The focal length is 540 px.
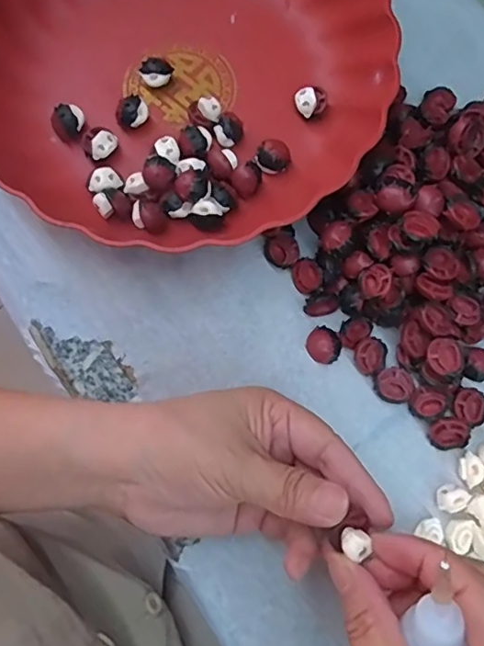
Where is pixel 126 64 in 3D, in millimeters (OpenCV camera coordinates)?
(-75, -166, 334)

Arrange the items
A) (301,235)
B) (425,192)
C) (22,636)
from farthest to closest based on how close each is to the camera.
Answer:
(301,235)
(425,192)
(22,636)

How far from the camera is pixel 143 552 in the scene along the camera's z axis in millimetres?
411

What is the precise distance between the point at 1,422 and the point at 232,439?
4.66 inches

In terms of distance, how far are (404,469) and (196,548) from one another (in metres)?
0.117

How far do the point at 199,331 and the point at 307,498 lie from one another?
4.31 inches

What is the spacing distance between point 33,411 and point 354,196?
20.1cm

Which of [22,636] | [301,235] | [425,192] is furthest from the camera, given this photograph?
[301,235]

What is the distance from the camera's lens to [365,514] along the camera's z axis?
23.7 centimetres

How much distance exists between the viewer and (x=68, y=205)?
1.010ft

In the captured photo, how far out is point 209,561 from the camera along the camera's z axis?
289 millimetres

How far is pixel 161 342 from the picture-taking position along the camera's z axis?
30.2cm

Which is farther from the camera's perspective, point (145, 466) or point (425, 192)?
point (425, 192)

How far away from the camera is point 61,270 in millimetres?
307

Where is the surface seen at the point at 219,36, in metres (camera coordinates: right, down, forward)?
(-0.015, -0.188, 0.341)

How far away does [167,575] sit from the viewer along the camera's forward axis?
1.338ft

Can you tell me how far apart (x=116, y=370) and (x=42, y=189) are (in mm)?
111

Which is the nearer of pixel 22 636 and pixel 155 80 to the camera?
pixel 22 636

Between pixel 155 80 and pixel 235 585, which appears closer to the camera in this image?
pixel 235 585

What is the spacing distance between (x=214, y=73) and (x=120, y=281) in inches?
5.87

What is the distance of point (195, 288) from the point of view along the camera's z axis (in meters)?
0.311

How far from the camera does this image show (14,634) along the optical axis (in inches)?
8.79

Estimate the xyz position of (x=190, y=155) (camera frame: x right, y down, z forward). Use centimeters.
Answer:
(-3.0, -9.8, 31.0)
